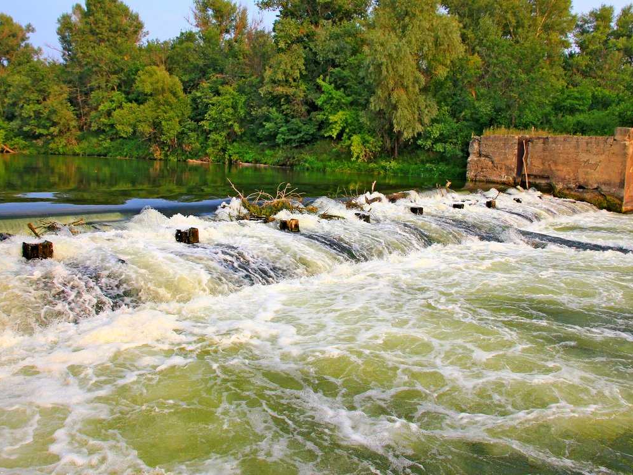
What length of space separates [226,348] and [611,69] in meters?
33.0

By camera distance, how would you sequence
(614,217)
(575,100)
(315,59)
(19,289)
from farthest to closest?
1. (315,59)
2. (575,100)
3. (614,217)
4. (19,289)

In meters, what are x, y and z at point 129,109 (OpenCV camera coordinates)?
(-15.03, -10.36, 40.66)

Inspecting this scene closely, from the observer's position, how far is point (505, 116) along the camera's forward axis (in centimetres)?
2381

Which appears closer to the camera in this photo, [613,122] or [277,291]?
[277,291]

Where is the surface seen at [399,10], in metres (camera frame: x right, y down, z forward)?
(4.43, -12.03, 26.16)

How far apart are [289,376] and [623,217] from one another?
14.8 meters

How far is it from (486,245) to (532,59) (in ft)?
59.9

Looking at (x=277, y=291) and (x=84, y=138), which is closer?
(x=277, y=291)

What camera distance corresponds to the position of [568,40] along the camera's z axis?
34.1 m

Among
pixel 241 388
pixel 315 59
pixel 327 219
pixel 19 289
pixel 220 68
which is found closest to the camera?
pixel 241 388

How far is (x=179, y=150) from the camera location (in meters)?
39.4

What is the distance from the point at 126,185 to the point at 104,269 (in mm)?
10814

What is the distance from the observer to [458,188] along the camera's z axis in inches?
766

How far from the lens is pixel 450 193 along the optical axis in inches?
622

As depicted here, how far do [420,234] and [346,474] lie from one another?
7.60 metres

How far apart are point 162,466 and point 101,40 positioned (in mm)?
57227

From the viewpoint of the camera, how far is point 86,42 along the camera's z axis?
163ft

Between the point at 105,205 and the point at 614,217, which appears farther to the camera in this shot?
the point at 614,217

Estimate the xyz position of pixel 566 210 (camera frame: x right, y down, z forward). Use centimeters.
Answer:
(794, -86, 1549)

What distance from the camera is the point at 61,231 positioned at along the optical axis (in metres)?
7.84

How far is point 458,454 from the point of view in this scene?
3.40 meters

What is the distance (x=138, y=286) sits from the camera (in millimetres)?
6256
